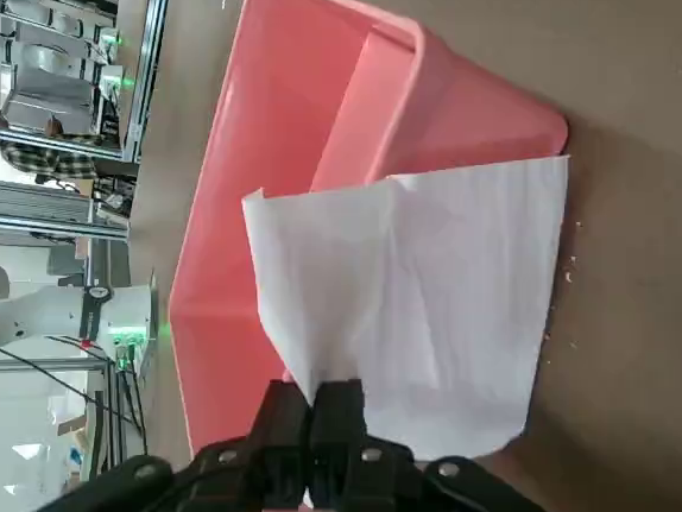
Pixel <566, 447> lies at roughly 20.2 cm from the camera.
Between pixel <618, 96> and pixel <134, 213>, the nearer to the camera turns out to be pixel <618, 96>.
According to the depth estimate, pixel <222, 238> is 43.3 cm from the camera.
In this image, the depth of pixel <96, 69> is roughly 248.1 cm.
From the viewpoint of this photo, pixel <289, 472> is 11.1 cm away.
